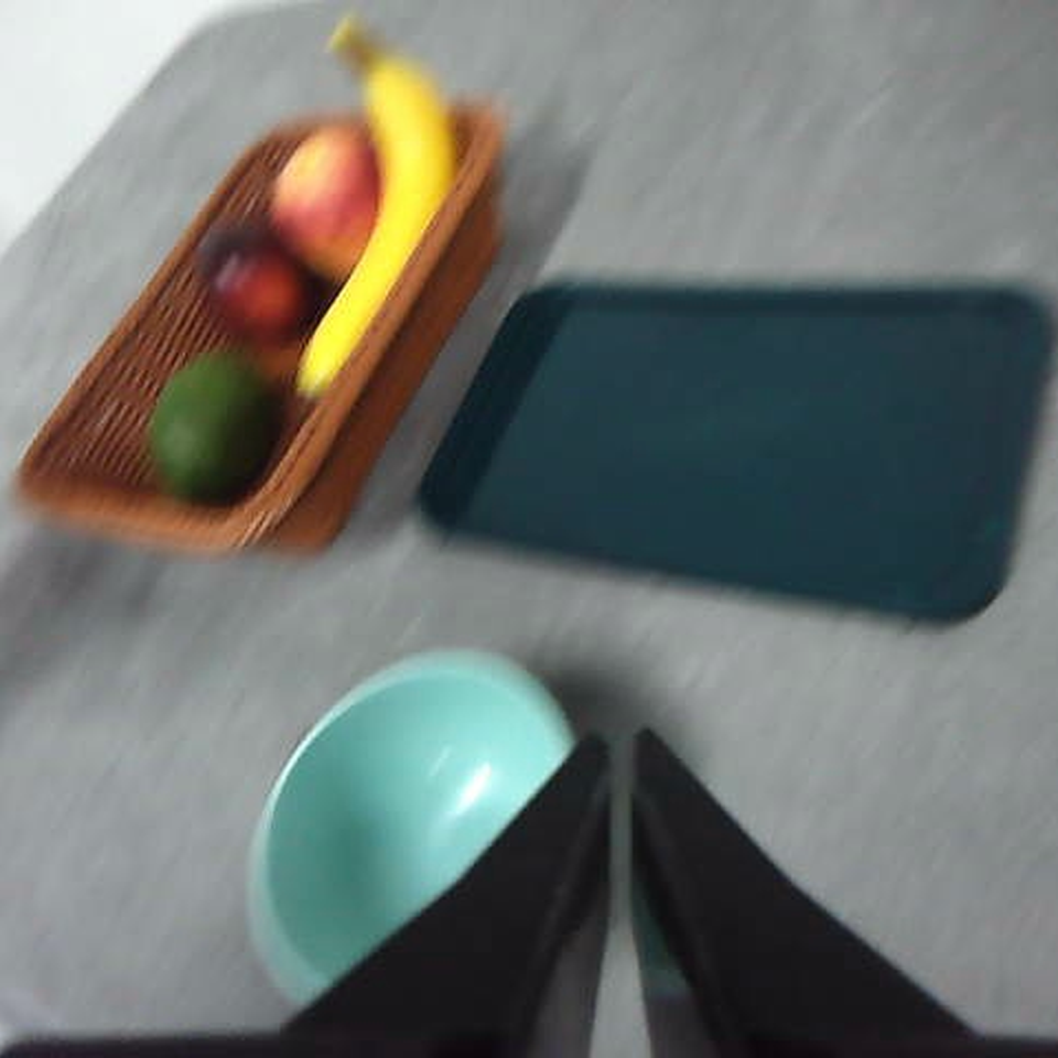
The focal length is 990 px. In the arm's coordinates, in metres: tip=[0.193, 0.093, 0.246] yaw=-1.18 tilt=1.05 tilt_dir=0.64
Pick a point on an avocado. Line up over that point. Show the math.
Avocado: at (214, 426)
Where the gripper would land: (924, 1048)
Gap right in the picture ≈ -0.282 m
Gap up in the picture ≈ 0.281 m
Picture right, in the arm's axes = (cos(yaw), sin(yaw)) = (cos(-1.18), sin(-1.18)) = (0.381, -0.925)
Picture up, in the arm's axes = (-sin(yaw), cos(yaw)) = (0.925, 0.381)
Move = gap right × picture right + gap up × picture up = -0.282 × (0.381, -0.925) + 0.281 × (0.925, 0.381) = (0.152, 0.368) m
New position = tip + move = (0.193, 0.093) + (0.152, 0.368) = (0.345, 0.461) m
Length of the move = √(0.152² + 0.368²) = 0.398 m
Lined up to begin with (within 0.02 m)? 0.398 ≥ 0.02, so no
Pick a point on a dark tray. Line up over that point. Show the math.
Dark tray: at (752, 441)
Where the gripper would land: (924, 1048)
Gap right in the picture ≈ -0.028 m
Gap up in the picture ≈ 0.232 m
Picture right, in the arm's axes = (cos(yaw), sin(yaw)) = (cos(-1.18), sin(-1.18)) = (0.381, -0.925)
Picture up, in the arm's axes = (-sin(yaw), cos(yaw)) = (0.925, 0.381)
Move = gap right × picture right + gap up × picture up = -0.028 × (0.381, -0.925) + 0.232 × (0.925, 0.381) = (0.204, 0.114) m
New position = tip + move = (0.193, 0.093) + (0.204, 0.114) = (0.397, 0.207) m
Length of the move = √(0.204² + 0.114²) = 0.234 m
Lined up to begin with (within 0.02 m)? 0.234 ≥ 0.02, so no
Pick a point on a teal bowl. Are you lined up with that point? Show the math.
Teal bowl: at (404, 810)
Where the gripper would land: (924, 1048)
Gap right in the picture ≈ -0.176 m
Gap up in the picture ≈ 0.089 m
Picture right, in the arm's axes = (cos(yaw), sin(yaw)) = (cos(-1.18), sin(-1.18)) = (0.381, -0.925)
Picture up, in the arm's axes = (-sin(yaw), cos(yaw)) = (0.925, 0.381)
Move = gap right × picture right + gap up × picture up = -0.176 × (0.381, -0.925) + 0.089 × (0.925, 0.381) = (0.015, 0.197) m
New position = tip + move = (0.193, 0.093) + (0.015, 0.197) = (0.208, 0.290) m
Length of the move = √(0.015² + 0.197²) = 0.198 m
Lined up (within 0.02 m)? 0.198 ≥ 0.02, so no
